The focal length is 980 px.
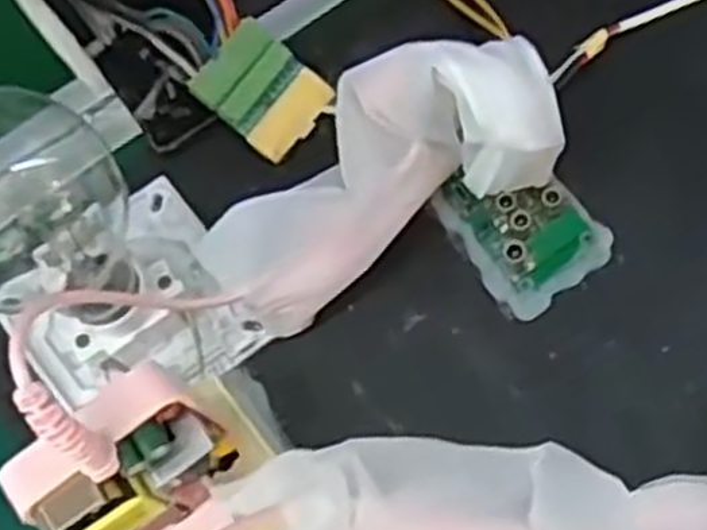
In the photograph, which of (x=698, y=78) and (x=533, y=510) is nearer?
(x=533, y=510)

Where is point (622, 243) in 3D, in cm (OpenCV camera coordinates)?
(11.4, -0.9, 40.3)

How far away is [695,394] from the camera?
1.227 ft

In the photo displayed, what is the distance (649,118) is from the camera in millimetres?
416

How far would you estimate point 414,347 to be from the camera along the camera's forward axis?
404 mm

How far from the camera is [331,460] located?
291 mm

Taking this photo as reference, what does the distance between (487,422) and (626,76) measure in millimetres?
161

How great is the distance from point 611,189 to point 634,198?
1.1 cm

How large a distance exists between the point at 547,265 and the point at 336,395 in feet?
0.332

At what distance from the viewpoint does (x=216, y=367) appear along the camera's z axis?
16.15 inches

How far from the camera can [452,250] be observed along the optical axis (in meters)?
0.413

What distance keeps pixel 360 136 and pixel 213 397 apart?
11.2cm

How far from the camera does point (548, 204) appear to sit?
395mm

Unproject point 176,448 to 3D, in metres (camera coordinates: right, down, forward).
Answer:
(-0.054, 0.059, 0.322)

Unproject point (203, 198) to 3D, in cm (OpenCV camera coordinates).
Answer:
(-6.0, -2.6, 44.1)

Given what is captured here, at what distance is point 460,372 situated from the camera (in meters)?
0.397

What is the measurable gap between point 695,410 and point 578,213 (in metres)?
0.095

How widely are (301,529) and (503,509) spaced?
0.060 meters

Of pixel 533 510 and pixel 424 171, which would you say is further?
pixel 424 171

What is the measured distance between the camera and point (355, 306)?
413 millimetres
